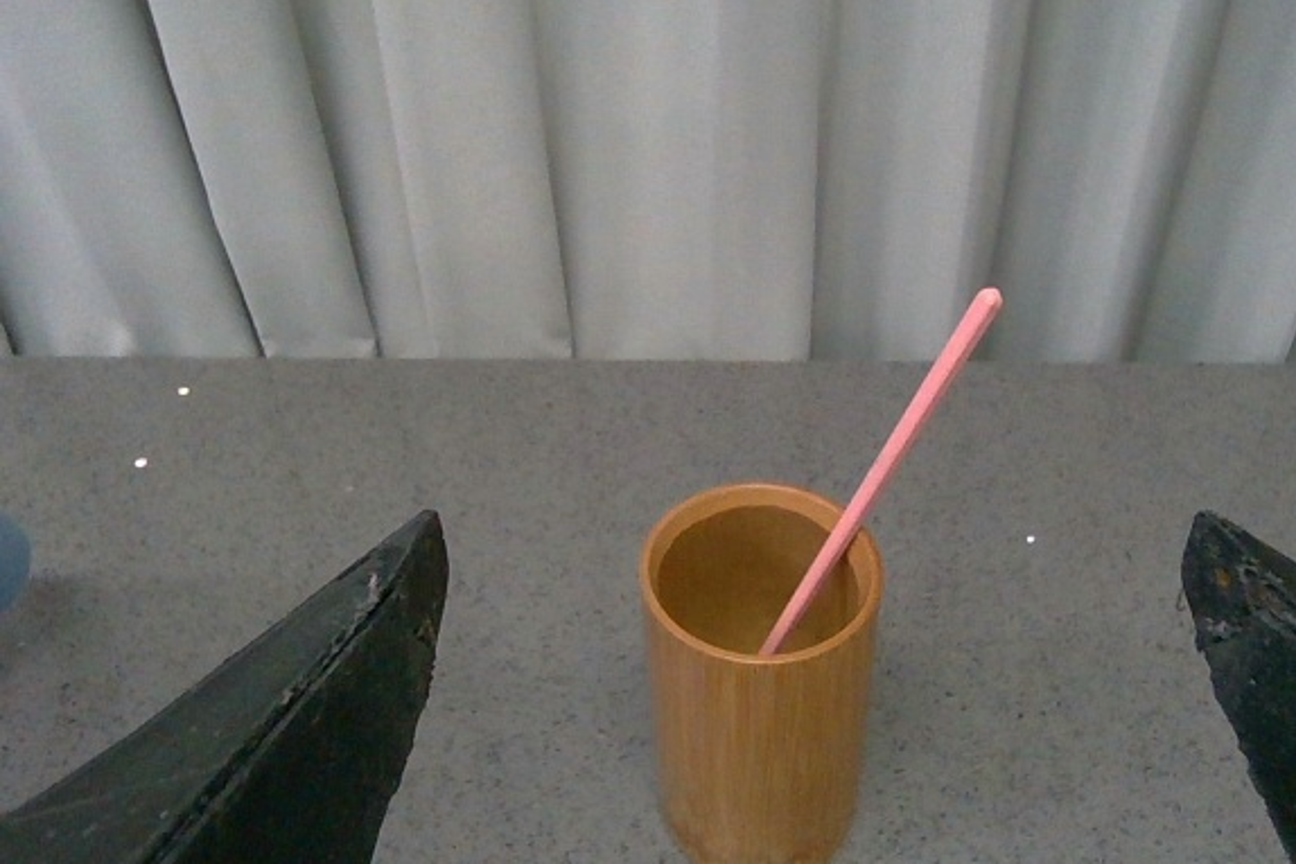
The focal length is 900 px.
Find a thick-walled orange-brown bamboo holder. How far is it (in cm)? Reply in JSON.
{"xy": [759, 734], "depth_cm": 28.3}
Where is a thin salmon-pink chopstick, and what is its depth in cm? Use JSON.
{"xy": [985, 305], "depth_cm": 28.5}
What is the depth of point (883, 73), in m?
0.566
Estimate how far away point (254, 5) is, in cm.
50.5
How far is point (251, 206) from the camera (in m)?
0.563
